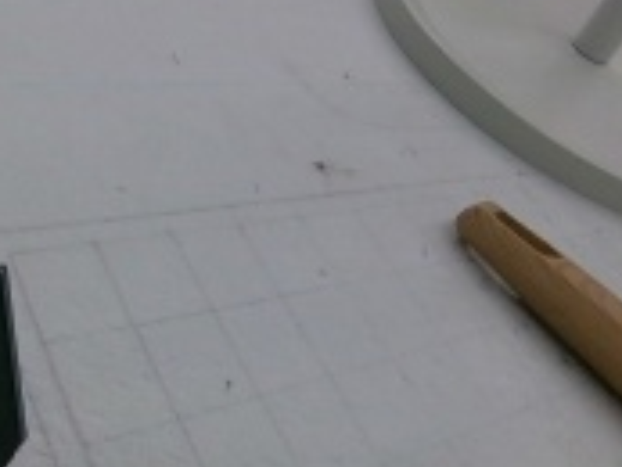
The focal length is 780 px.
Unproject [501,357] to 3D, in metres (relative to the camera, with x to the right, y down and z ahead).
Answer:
(0.051, 0.034, 0.210)

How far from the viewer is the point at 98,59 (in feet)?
0.756

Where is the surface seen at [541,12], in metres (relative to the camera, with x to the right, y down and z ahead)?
(0.110, -0.106, 0.383)

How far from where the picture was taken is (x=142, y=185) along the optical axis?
0.657 ft

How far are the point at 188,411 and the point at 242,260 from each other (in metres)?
0.049

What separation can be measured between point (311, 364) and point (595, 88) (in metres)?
0.223

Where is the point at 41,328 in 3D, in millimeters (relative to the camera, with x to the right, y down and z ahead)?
(-55, 20, 158)

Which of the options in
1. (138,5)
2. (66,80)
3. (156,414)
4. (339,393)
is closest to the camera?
(156,414)

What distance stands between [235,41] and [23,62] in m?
0.079

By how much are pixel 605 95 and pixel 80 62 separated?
22.5 cm

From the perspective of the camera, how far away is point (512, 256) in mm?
228

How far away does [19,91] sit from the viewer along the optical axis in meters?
0.206

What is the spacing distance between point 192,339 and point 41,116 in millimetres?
76

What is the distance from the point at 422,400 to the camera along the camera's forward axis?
7.37 inches

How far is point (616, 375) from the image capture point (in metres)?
0.213

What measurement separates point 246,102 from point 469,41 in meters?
0.118

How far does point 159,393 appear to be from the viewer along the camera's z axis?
6.25 inches

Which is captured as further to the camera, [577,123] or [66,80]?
[577,123]

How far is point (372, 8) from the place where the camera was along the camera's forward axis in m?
0.335

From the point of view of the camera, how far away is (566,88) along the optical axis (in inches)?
12.96

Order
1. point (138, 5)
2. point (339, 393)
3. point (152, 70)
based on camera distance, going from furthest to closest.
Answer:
1. point (138, 5)
2. point (152, 70)
3. point (339, 393)

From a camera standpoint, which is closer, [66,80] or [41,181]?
[41,181]

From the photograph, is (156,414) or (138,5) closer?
(156,414)
